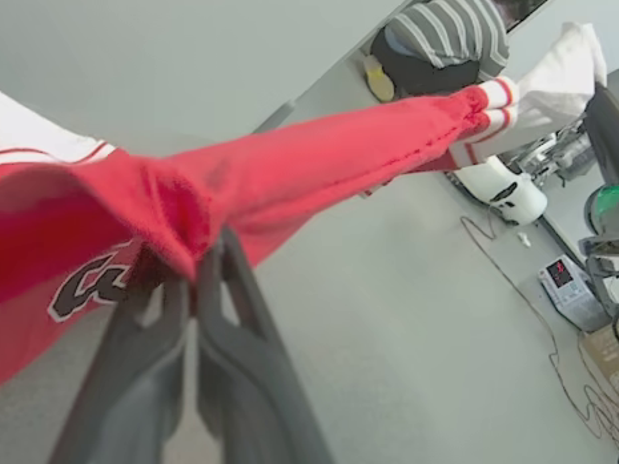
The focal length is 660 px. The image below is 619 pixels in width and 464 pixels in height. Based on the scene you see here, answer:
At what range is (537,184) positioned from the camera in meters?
3.346

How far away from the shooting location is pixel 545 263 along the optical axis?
10.612ft

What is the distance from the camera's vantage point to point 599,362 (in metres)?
2.866

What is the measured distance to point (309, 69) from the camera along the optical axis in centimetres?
124.9

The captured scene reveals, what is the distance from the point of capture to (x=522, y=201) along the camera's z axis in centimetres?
308.9
